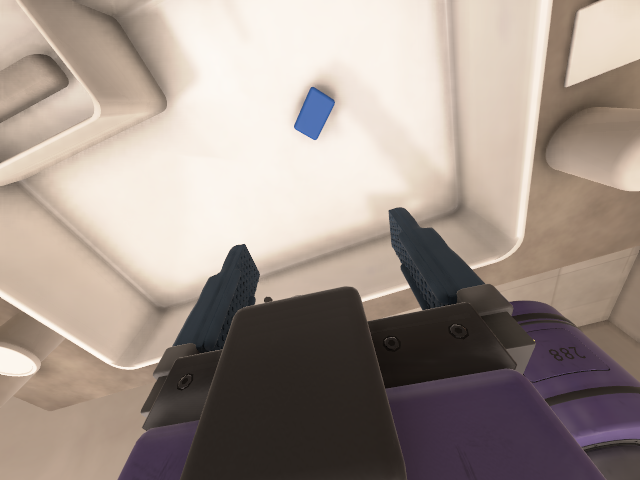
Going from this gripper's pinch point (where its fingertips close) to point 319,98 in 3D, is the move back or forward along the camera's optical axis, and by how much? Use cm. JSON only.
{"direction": "forward", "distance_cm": 12.1}

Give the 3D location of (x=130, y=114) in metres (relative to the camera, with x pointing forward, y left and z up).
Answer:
(0.236, 0.191, 0.127)

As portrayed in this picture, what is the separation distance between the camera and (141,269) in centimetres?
42.2

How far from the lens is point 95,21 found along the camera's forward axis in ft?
0.71

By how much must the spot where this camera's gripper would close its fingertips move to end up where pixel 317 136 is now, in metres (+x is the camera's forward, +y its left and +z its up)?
(0.144, 0.003, 0.137)

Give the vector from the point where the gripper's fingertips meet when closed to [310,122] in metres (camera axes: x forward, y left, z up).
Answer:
(0.134, 0.012, 0.150)

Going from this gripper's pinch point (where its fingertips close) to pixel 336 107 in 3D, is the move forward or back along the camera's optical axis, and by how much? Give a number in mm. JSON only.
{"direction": "forward", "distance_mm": 143}

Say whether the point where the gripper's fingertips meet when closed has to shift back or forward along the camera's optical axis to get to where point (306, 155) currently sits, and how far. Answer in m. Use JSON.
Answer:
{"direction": "forward", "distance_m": 0.173}

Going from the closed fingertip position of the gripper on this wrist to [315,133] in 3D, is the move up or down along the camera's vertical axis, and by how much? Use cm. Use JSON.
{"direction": "up", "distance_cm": 13.9}

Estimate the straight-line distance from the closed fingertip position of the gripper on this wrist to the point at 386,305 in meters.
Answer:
0.41

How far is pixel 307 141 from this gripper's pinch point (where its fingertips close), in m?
0.21

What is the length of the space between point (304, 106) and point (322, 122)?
28mm

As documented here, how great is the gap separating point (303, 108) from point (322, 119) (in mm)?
26

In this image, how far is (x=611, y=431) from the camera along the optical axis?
0.37 metres

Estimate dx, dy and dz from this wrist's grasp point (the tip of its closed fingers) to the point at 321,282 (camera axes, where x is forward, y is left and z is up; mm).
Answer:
(211, -3, -64)

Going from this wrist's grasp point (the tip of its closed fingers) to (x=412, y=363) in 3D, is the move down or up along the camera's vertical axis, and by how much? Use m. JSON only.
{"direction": "down", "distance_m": 0.028}

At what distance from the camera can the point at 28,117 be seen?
0.29 meters

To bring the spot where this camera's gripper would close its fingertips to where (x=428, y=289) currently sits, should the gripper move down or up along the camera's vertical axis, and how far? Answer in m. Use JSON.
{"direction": "down", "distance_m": 0.019}

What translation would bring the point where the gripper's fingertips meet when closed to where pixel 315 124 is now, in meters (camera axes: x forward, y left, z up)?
(0.136, 0.005, 0.148)

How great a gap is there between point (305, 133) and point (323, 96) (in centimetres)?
4.6
